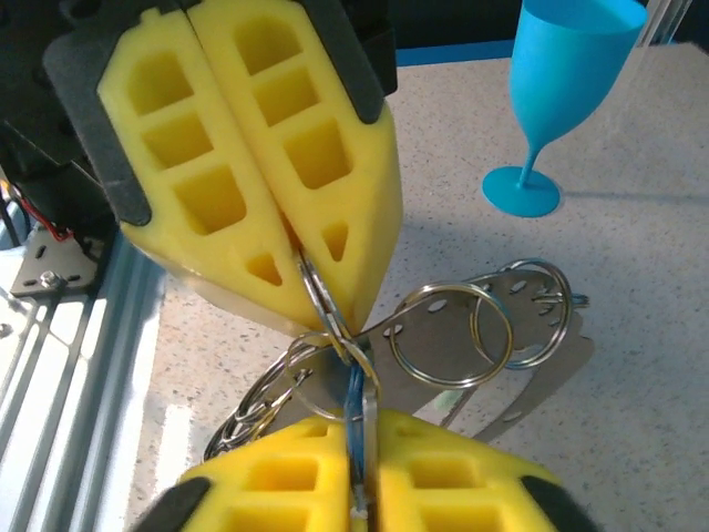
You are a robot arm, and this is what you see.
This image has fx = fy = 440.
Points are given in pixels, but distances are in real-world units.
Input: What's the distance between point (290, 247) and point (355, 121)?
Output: 2.5 centimeters
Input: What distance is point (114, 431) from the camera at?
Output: 28.8 centimeters
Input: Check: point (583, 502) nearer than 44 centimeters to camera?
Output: yep
